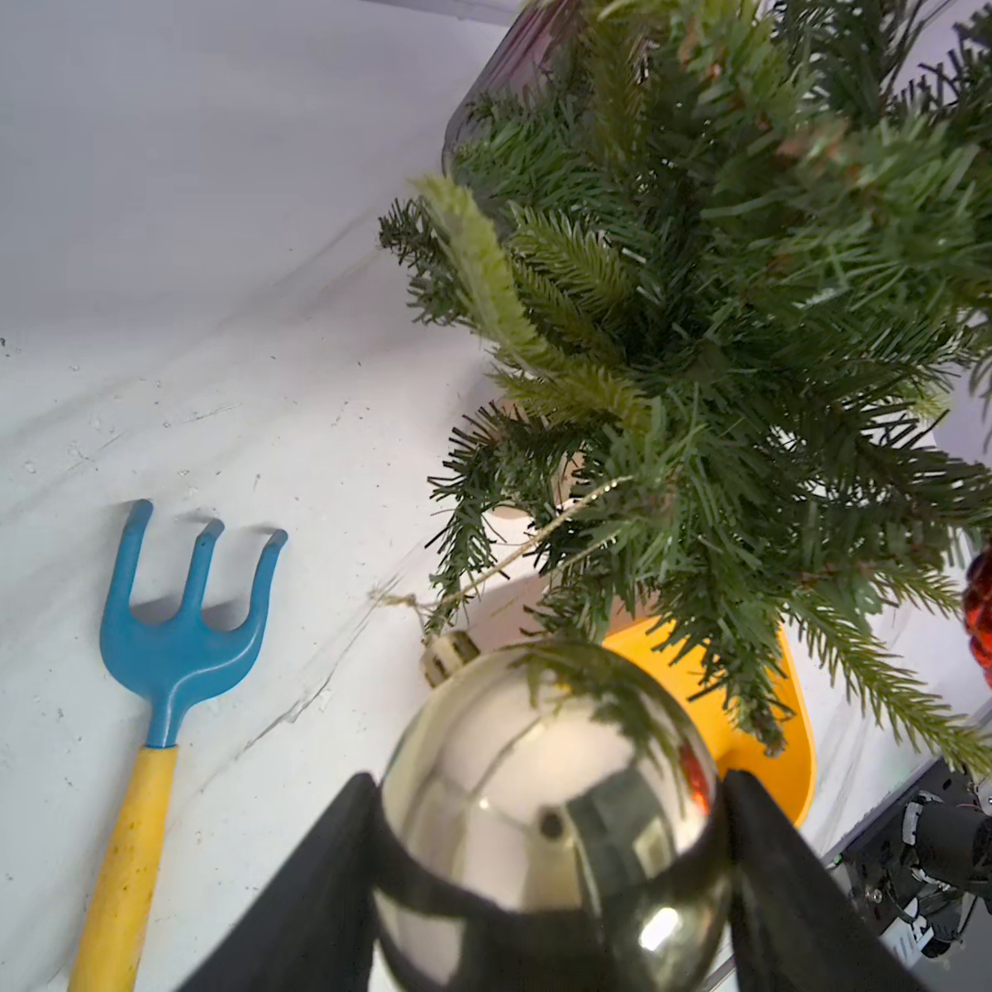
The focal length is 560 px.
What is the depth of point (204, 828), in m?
0.286
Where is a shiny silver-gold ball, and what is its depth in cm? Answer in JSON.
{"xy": [555, 856], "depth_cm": 6.9}
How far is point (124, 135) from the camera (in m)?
0.317
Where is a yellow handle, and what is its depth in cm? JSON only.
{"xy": [126, 883], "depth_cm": 25.2}
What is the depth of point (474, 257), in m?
0.095
